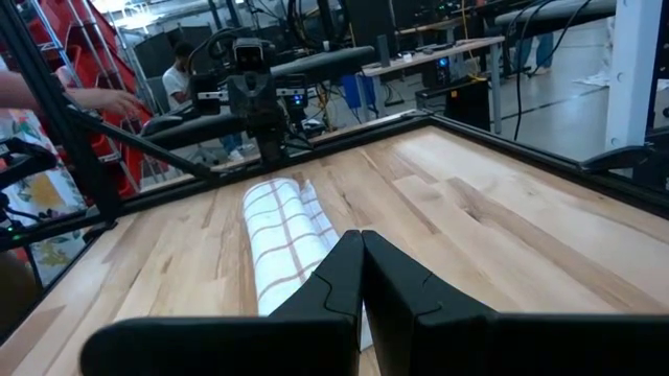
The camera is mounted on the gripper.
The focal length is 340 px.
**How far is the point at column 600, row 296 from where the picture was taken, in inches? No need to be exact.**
Its depth is about 10 in.

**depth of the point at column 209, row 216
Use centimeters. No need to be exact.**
62 cm or so.

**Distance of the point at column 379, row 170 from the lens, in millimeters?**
It's roughly 613 mm from the lens.

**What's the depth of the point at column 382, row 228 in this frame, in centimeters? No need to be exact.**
Roughly 44 cm from the viewpoint.

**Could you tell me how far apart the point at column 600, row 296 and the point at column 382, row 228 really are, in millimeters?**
Approximately 229 mm.

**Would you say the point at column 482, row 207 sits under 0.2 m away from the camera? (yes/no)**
No

